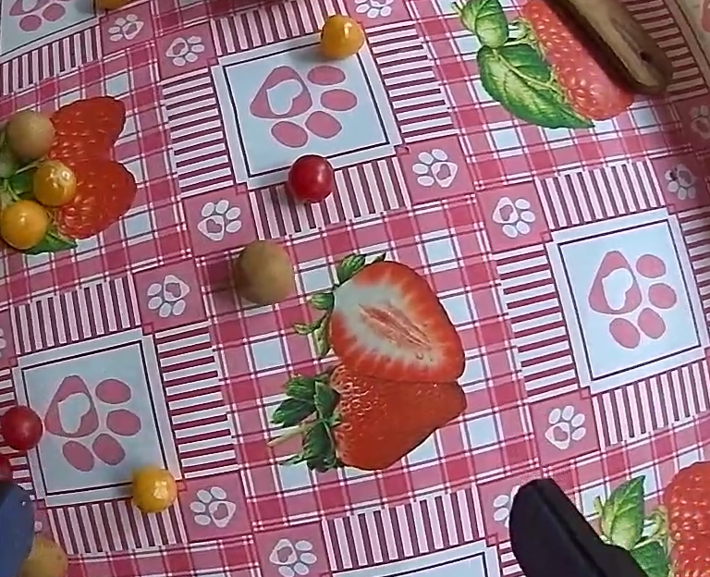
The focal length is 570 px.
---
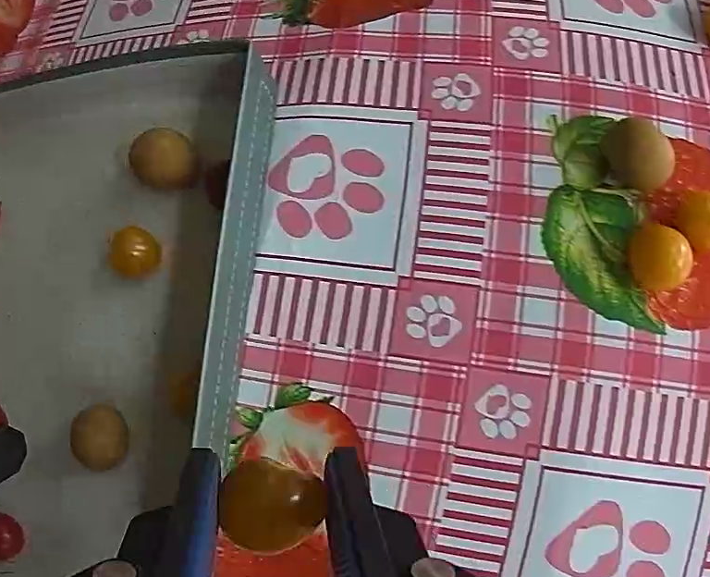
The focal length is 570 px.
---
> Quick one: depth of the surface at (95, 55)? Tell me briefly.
I'd say 10.6 in.
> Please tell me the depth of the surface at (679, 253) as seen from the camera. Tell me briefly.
Approximately 6.7 in.
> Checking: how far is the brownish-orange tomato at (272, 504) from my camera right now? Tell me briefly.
The camera is 4.2 in from the brownish-orange tomato at (272, 504).
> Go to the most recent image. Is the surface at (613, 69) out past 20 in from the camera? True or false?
false
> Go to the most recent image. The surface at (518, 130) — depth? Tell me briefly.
That's 8.3 in.
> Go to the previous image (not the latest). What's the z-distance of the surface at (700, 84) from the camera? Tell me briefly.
Around 9.9 in.
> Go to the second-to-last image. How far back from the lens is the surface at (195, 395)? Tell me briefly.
9.2 in from the camera.
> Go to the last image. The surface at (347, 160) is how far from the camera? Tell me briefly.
Roughly 8.8 in.
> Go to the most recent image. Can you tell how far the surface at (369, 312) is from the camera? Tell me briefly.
Around 8.1 in.
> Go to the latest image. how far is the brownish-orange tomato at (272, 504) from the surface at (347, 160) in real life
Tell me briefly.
roughly 5.9 in
